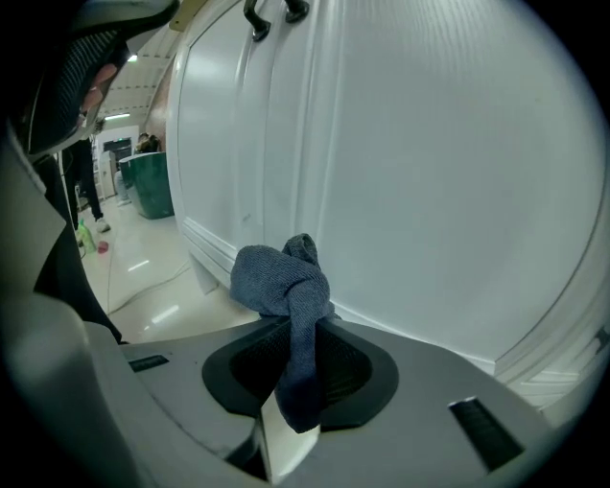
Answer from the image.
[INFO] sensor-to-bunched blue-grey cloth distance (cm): 9.8
